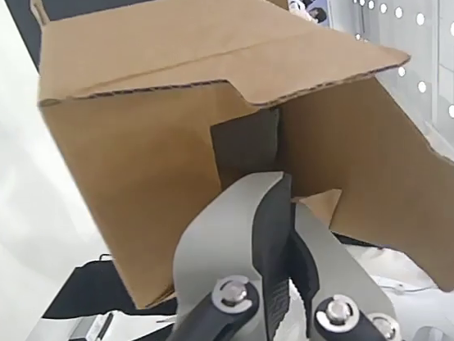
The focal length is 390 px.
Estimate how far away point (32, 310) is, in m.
0.452
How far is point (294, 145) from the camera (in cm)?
16.2
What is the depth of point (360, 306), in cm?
9.4
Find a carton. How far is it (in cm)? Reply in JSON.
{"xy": [159, 141], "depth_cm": 11.7}
